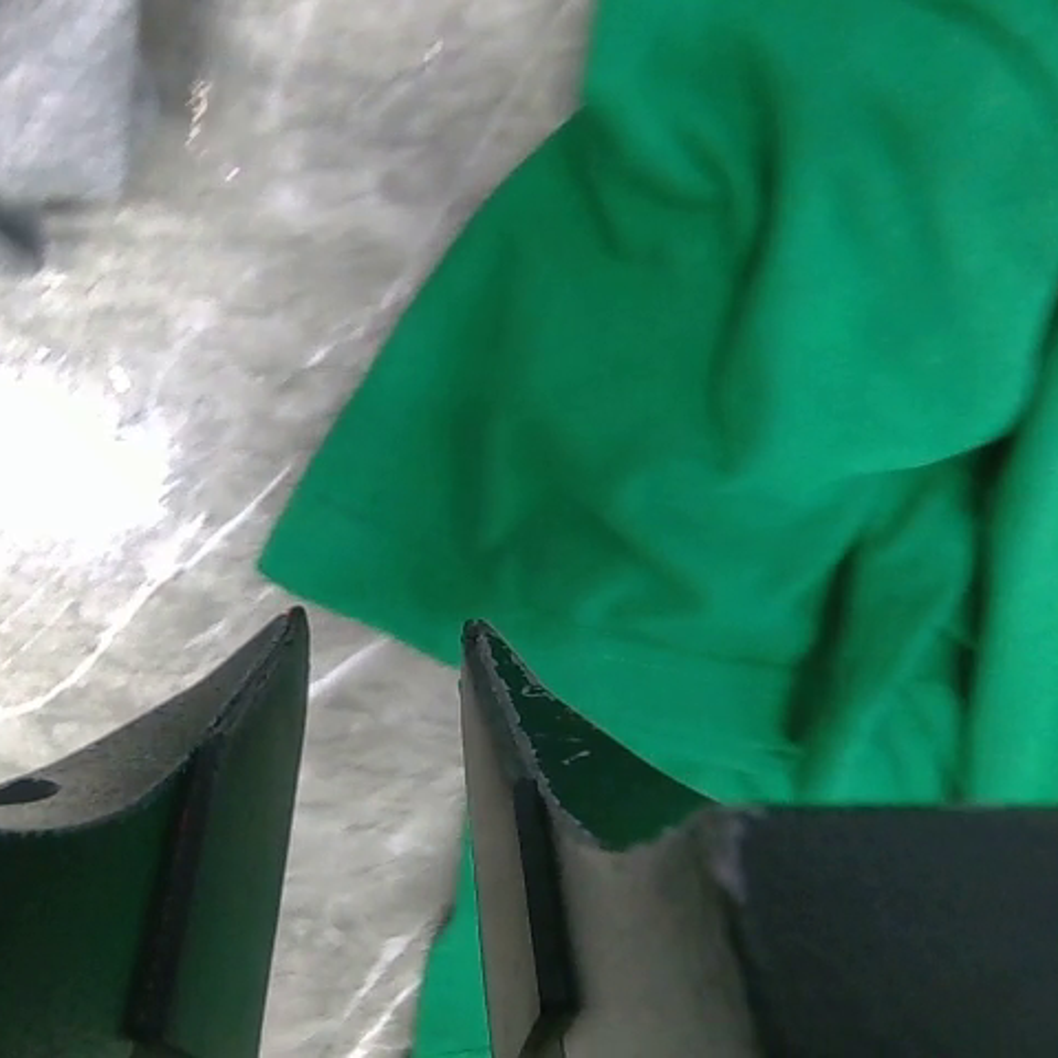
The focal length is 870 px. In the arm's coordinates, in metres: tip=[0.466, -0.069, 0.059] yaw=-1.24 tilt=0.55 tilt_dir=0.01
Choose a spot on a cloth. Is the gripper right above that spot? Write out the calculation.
Cloth: at (746, 408)
Spot straight below the gripper: (357, 553)
Offset right in the picture ≈ 0.067 m
Offset up in the picture ≈ 0.036 m
Picture right, in the arm's axes = (cos(yaw), sin(yaw)) = (cos(-1.24), sin(-1.24)) = (0.325, -0.946)
Picture up, in the arm's axes = (-sin(yaw), cos(yaw)) = (0.946, 0.325)
Move = offset right · picture right + offset up · picture up = 0.067 · (0.325, -0.946) + 0.036 · (0.946, 0.325) = (0.056, -0.052) m
New position = tip + move = (0.466, -0.069) + (0.056, -0.052) = (0.522, -0.121) m
Length of the move = √(0.056² + (-0.052)²) = 0.076 m
Lined up (within 0.02 m)? 0.076 ≥ 0.02, so no
